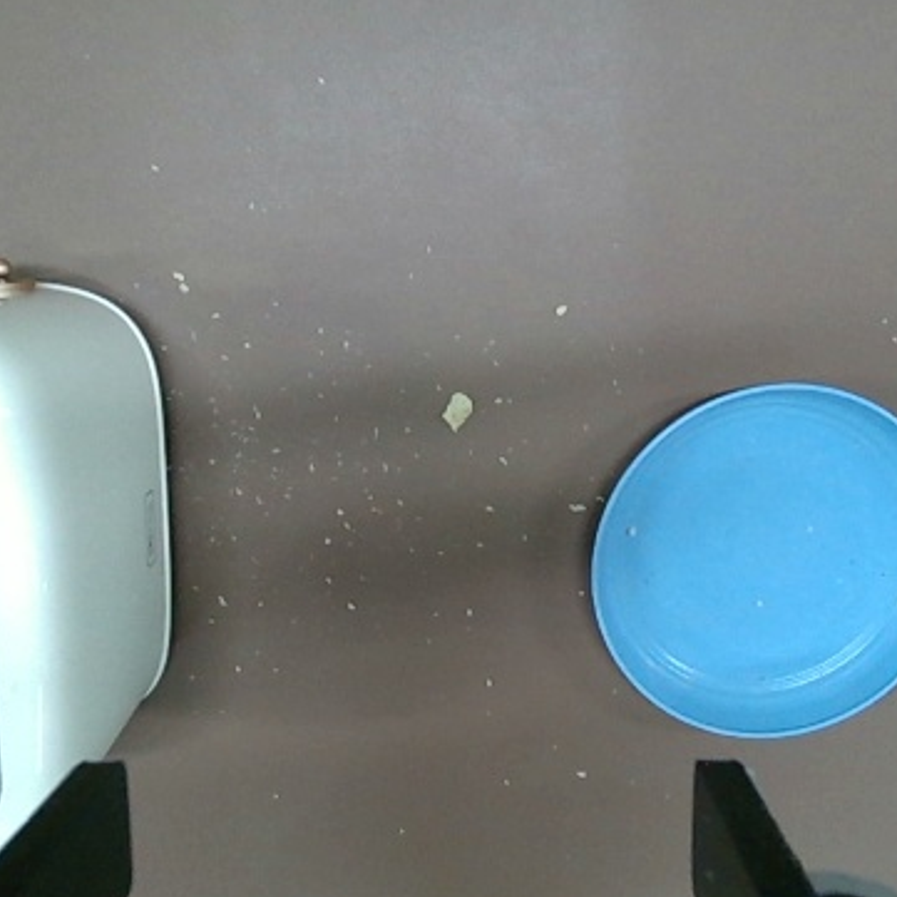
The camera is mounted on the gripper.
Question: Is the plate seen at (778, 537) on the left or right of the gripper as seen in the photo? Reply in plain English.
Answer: To center on the plate seen at (778, 537), the arm must translate right.

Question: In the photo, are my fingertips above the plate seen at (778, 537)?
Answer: No.

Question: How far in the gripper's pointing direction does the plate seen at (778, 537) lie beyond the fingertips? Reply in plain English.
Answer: The forward distance from the fingertips along the tool axis to the plate seen at (778, 537) is 36 cm.

